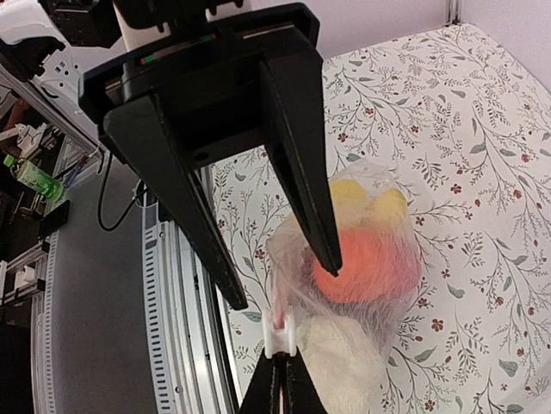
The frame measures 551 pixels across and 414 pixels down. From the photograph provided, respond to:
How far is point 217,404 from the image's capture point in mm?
351

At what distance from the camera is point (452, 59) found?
490 millimetres

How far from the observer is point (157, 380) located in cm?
39.1

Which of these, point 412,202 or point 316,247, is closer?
point 316,247

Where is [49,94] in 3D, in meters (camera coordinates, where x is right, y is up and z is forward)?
(-0.541, 0.263, 0.518)

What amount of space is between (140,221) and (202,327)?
264 mm

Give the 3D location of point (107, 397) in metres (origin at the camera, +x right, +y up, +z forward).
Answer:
(-0.314, -0.354, 0.400)

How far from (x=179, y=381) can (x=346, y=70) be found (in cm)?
65.4

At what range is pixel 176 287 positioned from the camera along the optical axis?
0.458 meters

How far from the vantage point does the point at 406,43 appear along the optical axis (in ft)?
1.799

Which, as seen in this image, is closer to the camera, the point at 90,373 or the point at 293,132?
the point at 293,132

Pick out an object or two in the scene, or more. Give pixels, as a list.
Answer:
- zipper [280,331]

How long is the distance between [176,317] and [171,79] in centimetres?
42.5

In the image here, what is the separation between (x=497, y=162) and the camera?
37.2 cm

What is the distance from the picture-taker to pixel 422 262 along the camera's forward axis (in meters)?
0.355

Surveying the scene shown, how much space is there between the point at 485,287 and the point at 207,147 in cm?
37.8

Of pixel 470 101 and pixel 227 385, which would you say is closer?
pixel 227 385

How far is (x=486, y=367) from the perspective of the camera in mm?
263
